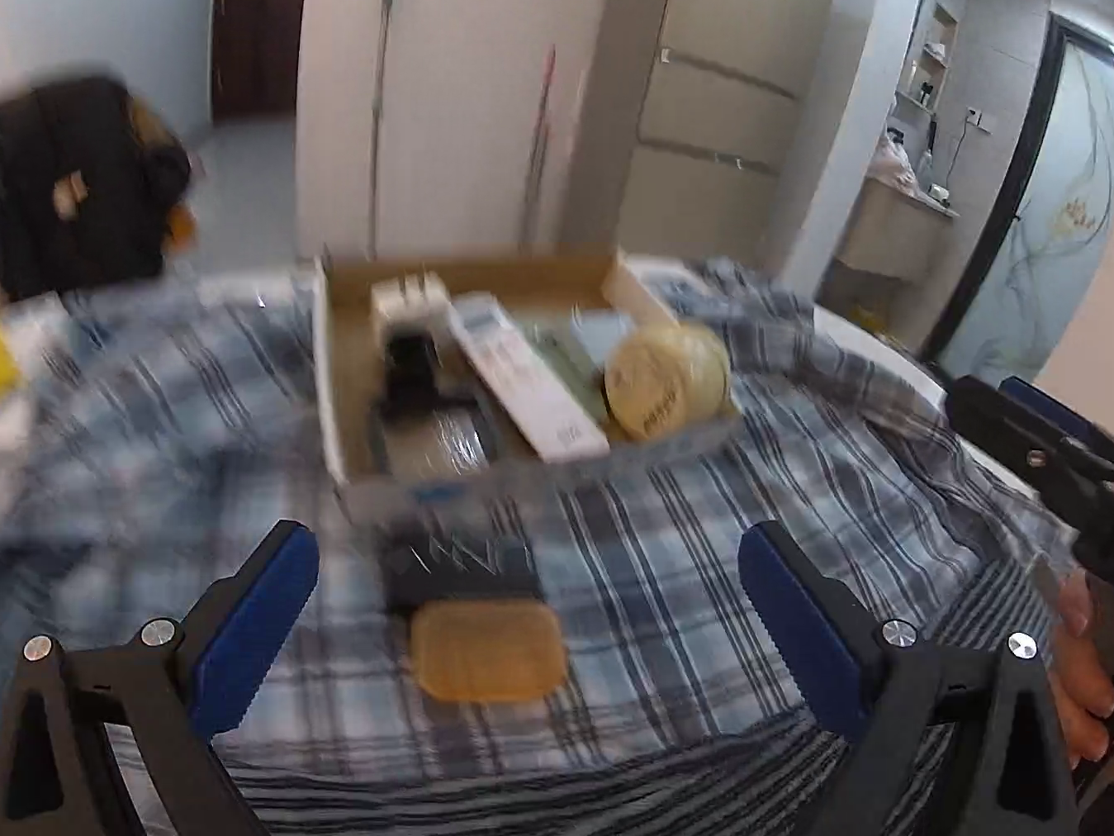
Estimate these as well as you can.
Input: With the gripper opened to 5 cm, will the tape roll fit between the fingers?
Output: No
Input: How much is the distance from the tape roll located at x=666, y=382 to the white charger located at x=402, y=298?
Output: Approx. 16.4 cm
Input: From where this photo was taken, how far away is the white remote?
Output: Approx. 30.7 cm
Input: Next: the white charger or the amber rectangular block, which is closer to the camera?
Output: The amber rectangular block
